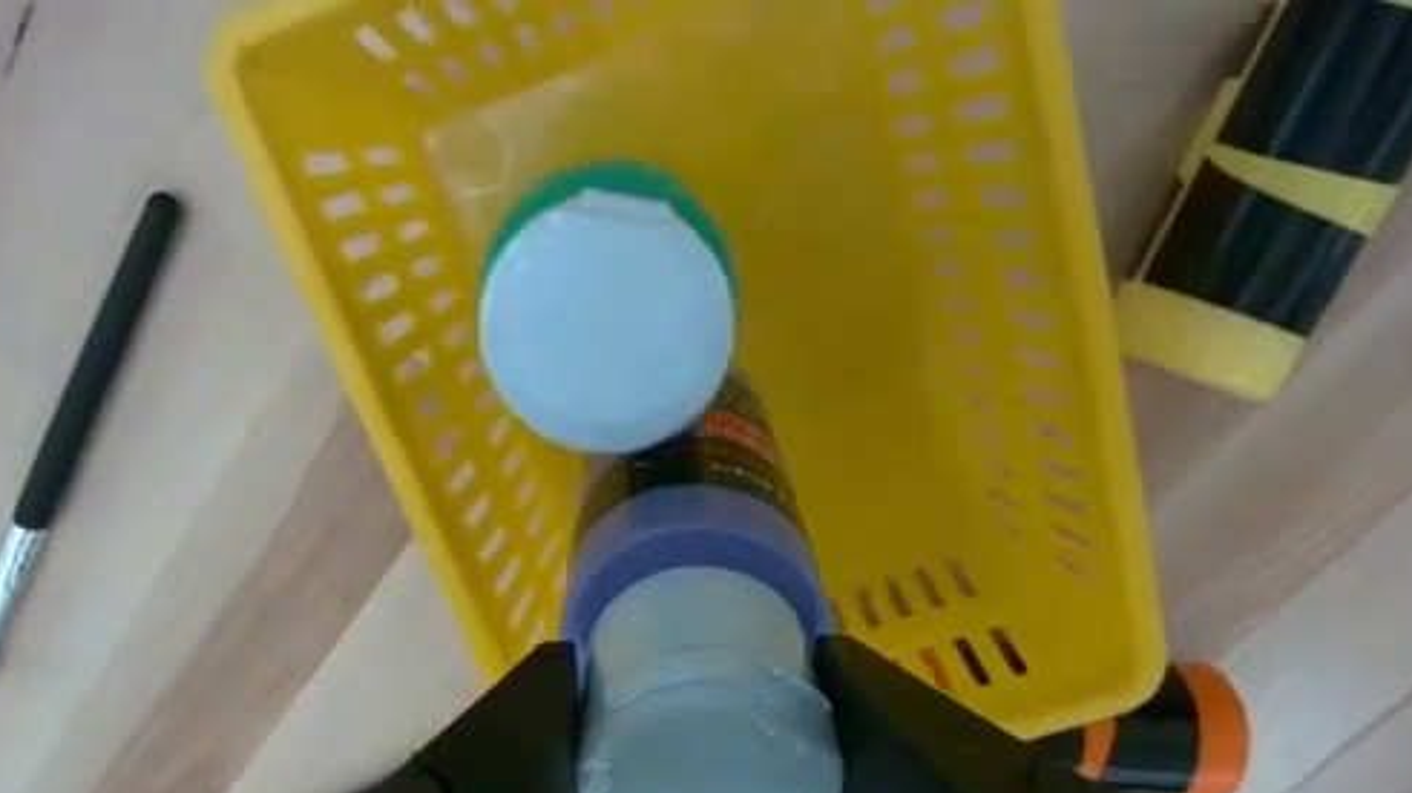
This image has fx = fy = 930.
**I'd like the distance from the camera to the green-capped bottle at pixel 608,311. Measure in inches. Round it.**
~4 in

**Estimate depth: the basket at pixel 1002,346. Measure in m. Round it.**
~0.16 m

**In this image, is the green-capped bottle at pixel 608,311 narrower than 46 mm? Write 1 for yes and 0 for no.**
1

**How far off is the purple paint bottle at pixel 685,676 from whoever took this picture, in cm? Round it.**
~9 cm

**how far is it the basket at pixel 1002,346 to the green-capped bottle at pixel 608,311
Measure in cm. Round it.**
~10 cm

